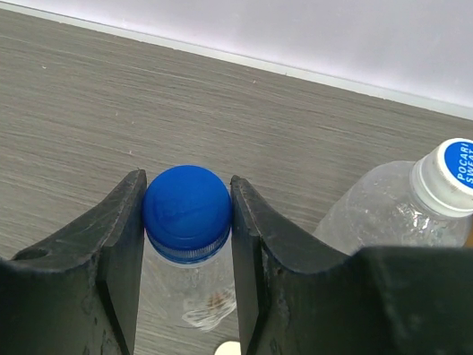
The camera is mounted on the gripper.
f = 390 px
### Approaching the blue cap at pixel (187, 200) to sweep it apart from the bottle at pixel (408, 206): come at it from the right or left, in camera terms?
right

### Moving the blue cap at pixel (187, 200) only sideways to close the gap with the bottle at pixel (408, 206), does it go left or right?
right

